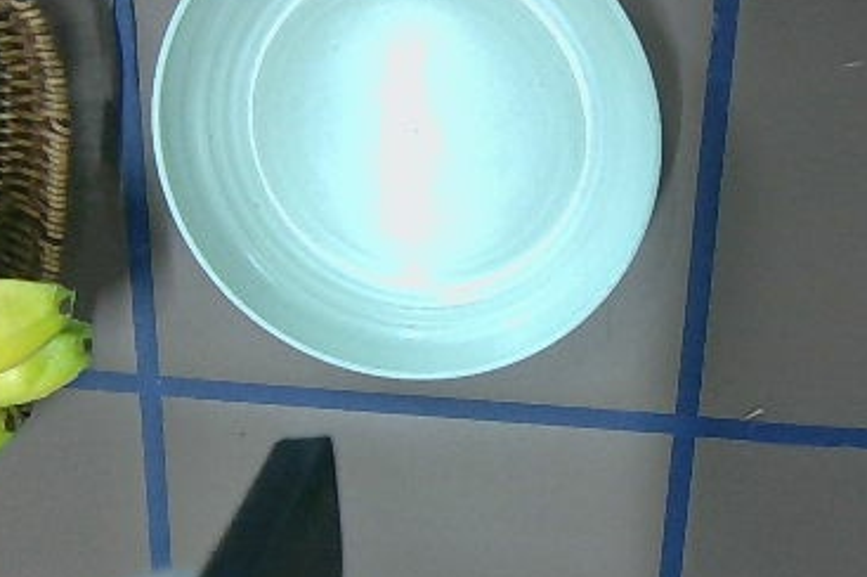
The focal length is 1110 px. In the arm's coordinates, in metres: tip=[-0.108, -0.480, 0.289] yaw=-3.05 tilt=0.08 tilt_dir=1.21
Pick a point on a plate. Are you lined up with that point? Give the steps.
Plate: at (405, 109)
Spot straight below the gripper: (660, 92)
Offset right in the picture ~ -0.100 m
Offset up in the picture ~ -0.009 m
Picture right, in the arm's axes = (cos(yaw), sin(yaw)) = (cos(-3.05), sin(-3.05)) = (-0.996, -0.091)
Picture up, in the arm's axes = (-sin(yaw), cos(yaw)) = (0.091, -0.996)
Move = offset right * picture right + offset up * picture up = -0.100 * (-0.996, -0.091) + (-0.009) * (0.091, -0.996) = (0.099, 0.018) m
Target = tip + move = (-0.108, -0.480) + (0.099, 0.018) = (-0.009, -0.462) m
Distance to move = sqrt(0.099**2 + 0.018**2) = 0.101 m
Lined up (within 0.02 m)? 0.101 >= 0.02, so no
